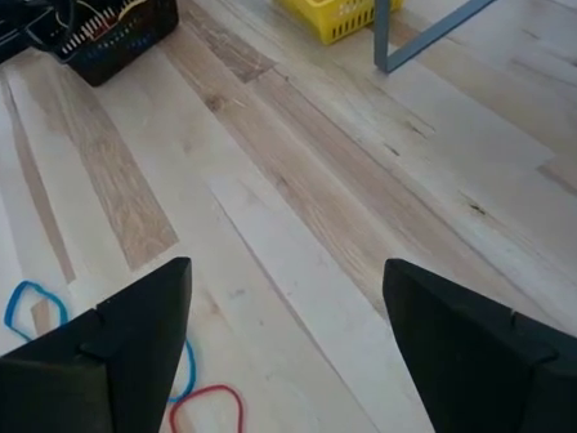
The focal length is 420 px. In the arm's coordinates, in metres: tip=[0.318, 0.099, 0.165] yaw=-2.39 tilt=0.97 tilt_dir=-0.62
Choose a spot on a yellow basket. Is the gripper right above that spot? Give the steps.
Yellow basket: at (341, 14)
Spot straight below the gripper: (345, 389)
Error right in the image ~ 0.037 m
Error up in the image ~ 0.313 m
Image right, in the arm's axes = (cos(yaw), sin(yaw)) = (cos(-2.39), sin(-2.39)) = (-0.731, -0.683)
Image up, in the arm's axes = (-sin(yaw), cos(yaw)) = (0.683, -0.731)
Move = error right * image right + error up * image up = 0.037 * (-0.731, -0.683) + 0.313 * (0.683, -0.731) = (0.187, -0.254) m
Goal = tip + move = (0.318, 0.099) + (0.187, -0.254) = (0.505, -0.155) m
Length of the move = sqrt(0.187**2 + (-0.254)**2) = 0.315 m
Lined up (within 0.02 m)? 0.315 >= 0.02, so no
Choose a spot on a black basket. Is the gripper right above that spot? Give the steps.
Black basket: at (101, 52)
Spot straight below the gripper: (345, 389)
Error right in the image ~ -0.214 m
Error up in the image ~ 0.331 m
Image right, in the arm's axes = (cos(yaw), sin(yaw)) = (cos(-2.39), sin(-2.39)) = (-0.731, -0.683)
Image up, in the arm's axes = (-sin(yaw), cos(yaw)) = (0.683, -0.731)
Move = error right * image right + error up * image up = -0.214 * (-0.731, -0.683) + 0.331 * (0.683, -0.731) = (0.383, -0.096) m
Goal = tip + move = (0.318, 0.099) + (0.383, -0.096) = (0.701, 0.003) m
Length of the move = sqrt(0.383**2 + (-0.096)**2) = 0.395 m
Lined up (within 0.02 m)? 0.395 >= 0.02, so no
